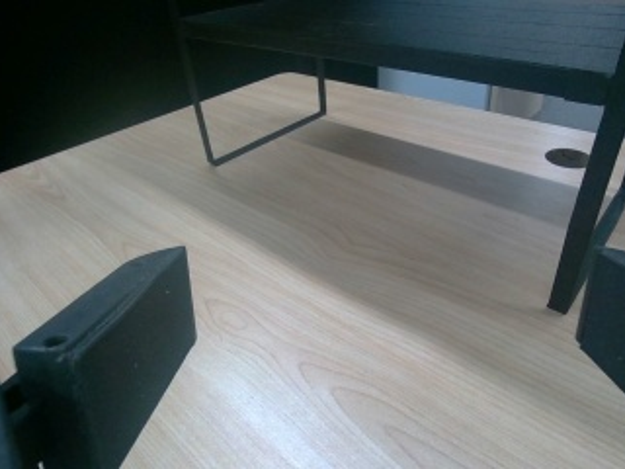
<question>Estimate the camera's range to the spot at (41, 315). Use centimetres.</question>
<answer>41.5 centimetres or so.</answer>
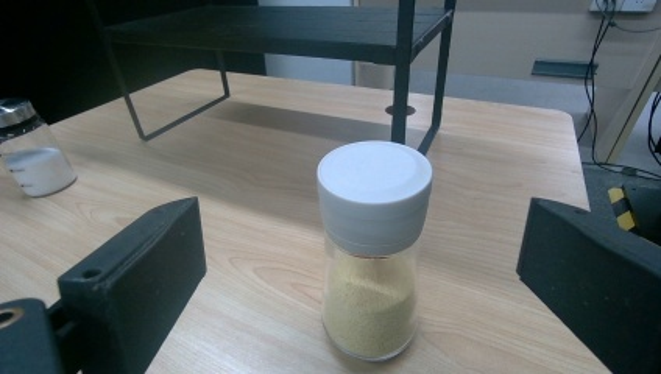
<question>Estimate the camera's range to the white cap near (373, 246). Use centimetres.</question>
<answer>22.3 centimetres or so.</answer>
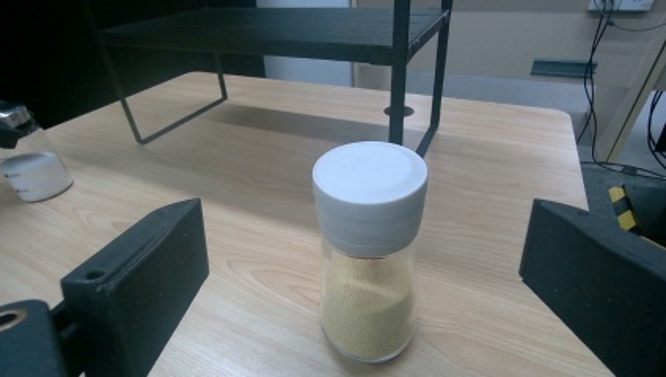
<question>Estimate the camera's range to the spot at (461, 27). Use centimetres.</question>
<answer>158.1 centimetres or so.</answer>
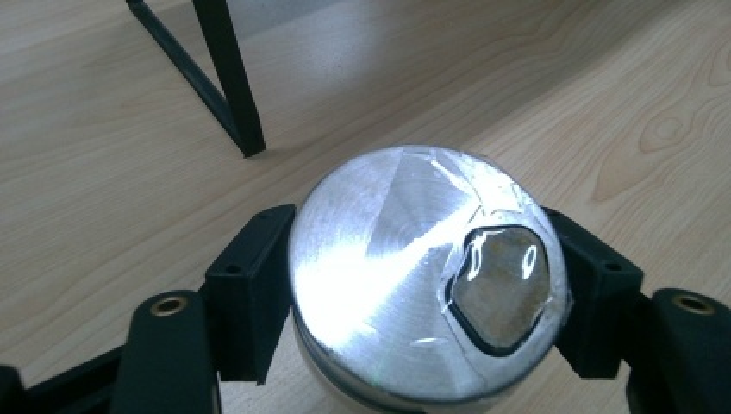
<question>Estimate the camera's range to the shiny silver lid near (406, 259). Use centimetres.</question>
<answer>7.7 centimetres or so.</answer>
